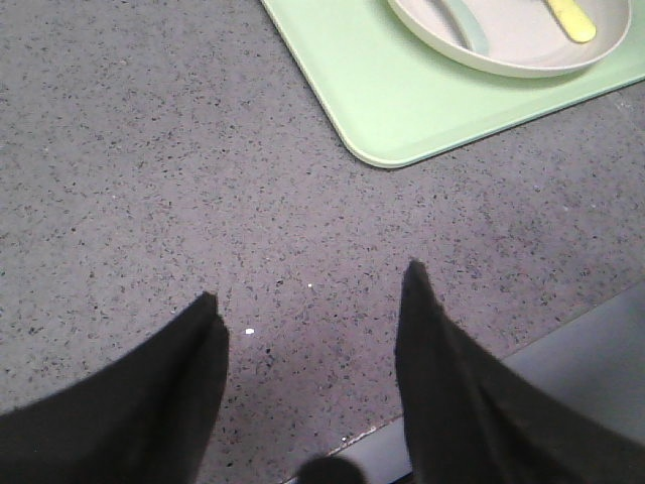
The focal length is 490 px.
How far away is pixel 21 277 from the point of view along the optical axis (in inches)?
11.18

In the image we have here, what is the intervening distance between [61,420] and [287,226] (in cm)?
25.5

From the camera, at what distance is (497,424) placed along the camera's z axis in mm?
74

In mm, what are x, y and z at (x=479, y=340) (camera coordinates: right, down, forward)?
(94, 73, 300)

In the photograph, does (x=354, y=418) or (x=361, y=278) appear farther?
(x=361, y=278)

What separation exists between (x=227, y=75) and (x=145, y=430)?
1.095 feet

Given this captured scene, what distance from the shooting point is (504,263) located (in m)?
0.33

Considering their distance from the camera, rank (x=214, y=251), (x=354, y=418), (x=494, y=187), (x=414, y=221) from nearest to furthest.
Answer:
(x=354, y=418) → (x=214, y=251) → (x=414, y=221) → (x=494, y=187)

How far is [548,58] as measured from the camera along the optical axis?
42.1 cm

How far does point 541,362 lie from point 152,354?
27.0 cm

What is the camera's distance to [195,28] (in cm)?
39.2

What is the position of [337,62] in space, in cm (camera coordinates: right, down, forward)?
(1.1, -12.5, 39.2)

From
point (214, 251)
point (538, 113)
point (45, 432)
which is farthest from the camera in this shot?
point (538, 113)

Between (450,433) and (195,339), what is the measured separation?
1.98 inches

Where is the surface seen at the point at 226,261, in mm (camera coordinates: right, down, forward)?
(-60, 26, 305)

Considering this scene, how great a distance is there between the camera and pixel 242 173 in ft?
1.10

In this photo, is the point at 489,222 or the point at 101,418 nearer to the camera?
the point at 101,418

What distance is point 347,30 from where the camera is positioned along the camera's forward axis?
0.41m

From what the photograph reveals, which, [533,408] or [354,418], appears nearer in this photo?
[533,408]

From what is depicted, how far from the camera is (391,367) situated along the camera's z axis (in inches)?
11.23

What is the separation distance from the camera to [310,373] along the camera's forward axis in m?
0.28

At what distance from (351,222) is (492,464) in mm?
259

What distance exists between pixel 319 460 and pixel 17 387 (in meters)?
0.24
